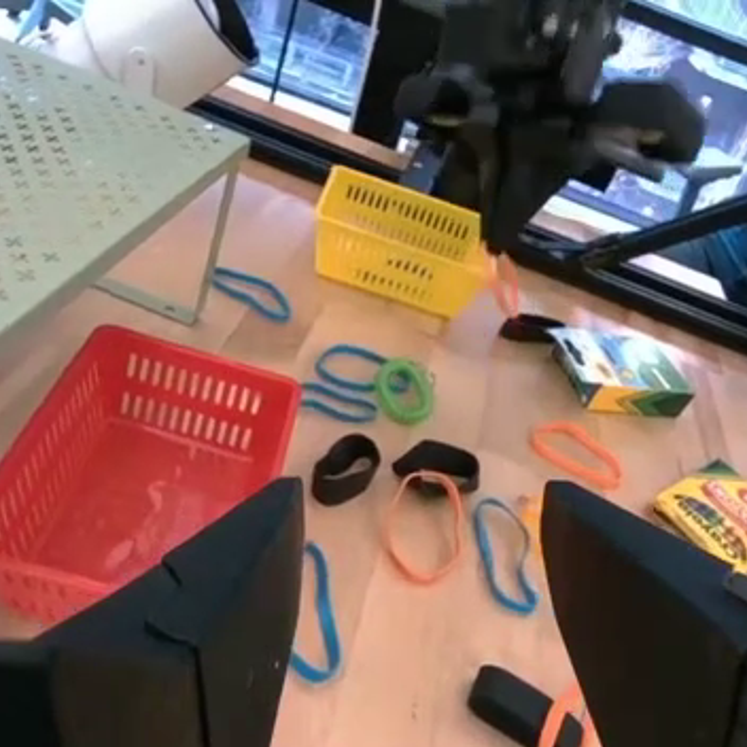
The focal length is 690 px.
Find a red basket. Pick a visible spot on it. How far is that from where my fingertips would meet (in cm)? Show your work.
Where the fingertips would meet: at (417, 509), depth: about 11.0 cm
Red basket: at (126, 455), depth: about 37.7 cm
Ahead = object depth - fingertip depth = 37.7 - 11.0 = 26.7 cm
Right of the fingertips: about -13.5 cm
Down from the fingertips: about 1.7 cm
Total distance = sqrt(ahead^2 + right^2 + down^2) = sqrt(26.7^2 + (-13.5)^2 + 1.7^2) = 30.0 cm
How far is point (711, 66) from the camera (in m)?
3.14
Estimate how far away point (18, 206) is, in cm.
27.5
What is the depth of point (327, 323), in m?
0.54
